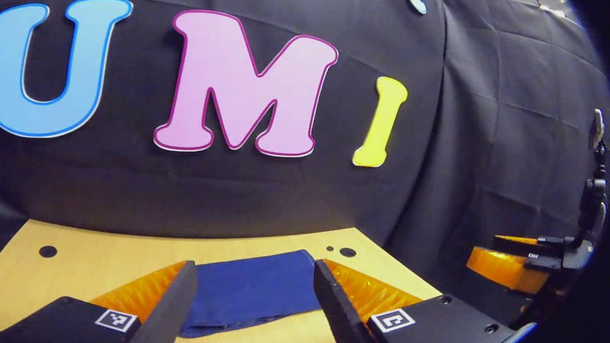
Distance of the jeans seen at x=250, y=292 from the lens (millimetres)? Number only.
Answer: 454
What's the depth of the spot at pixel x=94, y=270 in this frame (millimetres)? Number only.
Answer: 337
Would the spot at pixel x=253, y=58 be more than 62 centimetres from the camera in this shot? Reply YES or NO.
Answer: NO
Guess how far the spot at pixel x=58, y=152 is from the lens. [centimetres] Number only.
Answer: 28.7
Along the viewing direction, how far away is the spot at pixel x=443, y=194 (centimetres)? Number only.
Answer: 85.6
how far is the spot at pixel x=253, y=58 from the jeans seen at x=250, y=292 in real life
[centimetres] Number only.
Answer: 54.5
